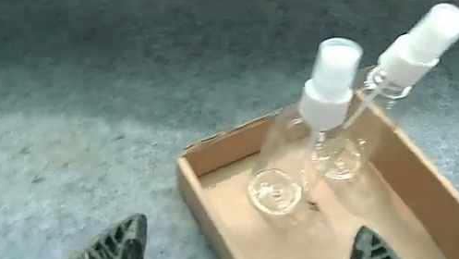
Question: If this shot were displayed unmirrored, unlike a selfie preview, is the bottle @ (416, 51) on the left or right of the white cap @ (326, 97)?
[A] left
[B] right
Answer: [B] right

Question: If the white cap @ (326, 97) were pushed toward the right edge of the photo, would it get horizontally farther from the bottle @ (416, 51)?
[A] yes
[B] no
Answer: [B] no

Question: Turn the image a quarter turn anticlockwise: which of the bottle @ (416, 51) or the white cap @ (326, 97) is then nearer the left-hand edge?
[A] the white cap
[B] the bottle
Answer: [B] the bottle

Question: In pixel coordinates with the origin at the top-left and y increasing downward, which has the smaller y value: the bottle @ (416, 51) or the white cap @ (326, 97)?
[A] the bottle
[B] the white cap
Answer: [A] the bottle

